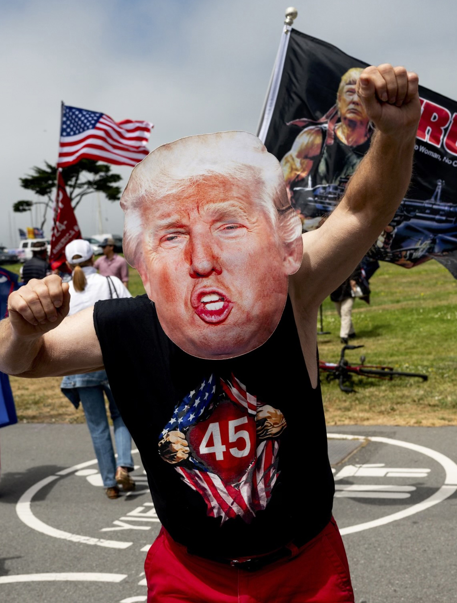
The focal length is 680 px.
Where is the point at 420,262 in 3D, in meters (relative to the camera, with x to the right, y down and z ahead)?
(1.42, -0.29, 5.04)

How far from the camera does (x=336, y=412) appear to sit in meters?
7.08

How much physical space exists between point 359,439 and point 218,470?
451 centimetres

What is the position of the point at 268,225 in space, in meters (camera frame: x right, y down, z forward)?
(0.10, -0.19, 1.73)

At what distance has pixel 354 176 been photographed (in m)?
1.77

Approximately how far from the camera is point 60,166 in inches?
379

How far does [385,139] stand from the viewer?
5.37ft

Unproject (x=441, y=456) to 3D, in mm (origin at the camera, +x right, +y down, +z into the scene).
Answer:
(1718, 1256, 5504)

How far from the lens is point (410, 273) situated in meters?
24.0

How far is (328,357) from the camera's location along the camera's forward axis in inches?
404

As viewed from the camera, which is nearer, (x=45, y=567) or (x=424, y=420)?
(x=45, y=567)

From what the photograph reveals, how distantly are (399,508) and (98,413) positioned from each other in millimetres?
2239

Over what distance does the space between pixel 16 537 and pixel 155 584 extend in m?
2.93

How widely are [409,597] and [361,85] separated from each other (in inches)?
109

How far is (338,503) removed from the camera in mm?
4711

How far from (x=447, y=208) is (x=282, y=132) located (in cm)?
150

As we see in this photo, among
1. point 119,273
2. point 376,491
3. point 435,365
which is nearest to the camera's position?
point 376,491

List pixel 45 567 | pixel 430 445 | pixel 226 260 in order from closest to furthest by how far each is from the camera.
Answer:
pixel 226 260 < pixel 45 567 < pixel 430 445

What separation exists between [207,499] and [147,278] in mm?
622

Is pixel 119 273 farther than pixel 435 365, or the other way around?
pixel 119 273

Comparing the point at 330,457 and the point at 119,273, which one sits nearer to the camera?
the point at 330,457

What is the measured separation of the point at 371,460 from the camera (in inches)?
219

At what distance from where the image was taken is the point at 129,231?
183 cm
